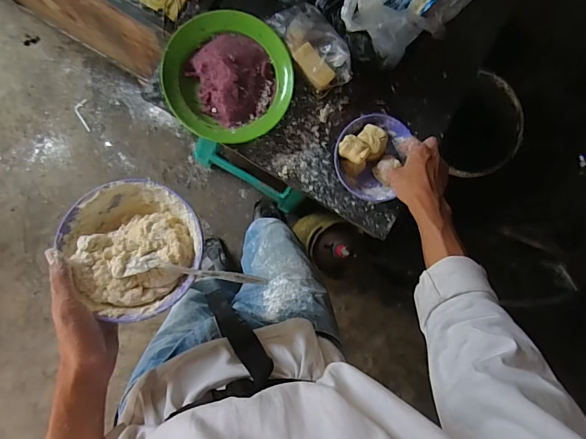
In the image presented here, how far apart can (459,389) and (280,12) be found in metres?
0.620

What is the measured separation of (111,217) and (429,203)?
0.402 metres

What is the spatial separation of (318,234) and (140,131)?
73.9 centimetres

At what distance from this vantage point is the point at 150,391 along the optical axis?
42.7 centimetres

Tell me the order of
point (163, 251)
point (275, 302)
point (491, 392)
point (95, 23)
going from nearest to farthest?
point (491, 392) < point (163, 251) < point (275, 302) < point (95, 23)

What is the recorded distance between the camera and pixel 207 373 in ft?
1.369

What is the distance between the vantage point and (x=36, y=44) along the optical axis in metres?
1.290

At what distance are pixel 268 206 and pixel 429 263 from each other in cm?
91.0

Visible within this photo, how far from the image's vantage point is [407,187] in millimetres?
562

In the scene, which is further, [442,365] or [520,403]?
[442,365]

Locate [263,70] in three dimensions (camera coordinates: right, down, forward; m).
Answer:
(-0.051, -0.253, 0.661)

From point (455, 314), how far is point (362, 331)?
1.095m

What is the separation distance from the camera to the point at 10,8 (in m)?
1.308

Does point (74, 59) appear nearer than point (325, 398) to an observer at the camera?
No

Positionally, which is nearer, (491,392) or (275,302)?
(491,392)

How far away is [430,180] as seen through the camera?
0.556 metres

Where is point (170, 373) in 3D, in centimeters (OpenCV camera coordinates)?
(-13.8, 17.2, 42.7)

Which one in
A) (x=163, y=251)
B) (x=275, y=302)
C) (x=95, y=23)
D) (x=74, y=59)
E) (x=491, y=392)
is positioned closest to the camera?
(x=491, y=392)

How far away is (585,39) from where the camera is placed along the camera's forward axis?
1.180m

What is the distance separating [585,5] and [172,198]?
4.313ft

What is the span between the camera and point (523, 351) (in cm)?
38.3

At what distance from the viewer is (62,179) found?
133.2cm

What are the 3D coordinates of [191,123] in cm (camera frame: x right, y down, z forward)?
(-16.8, -15.9, 63.8)
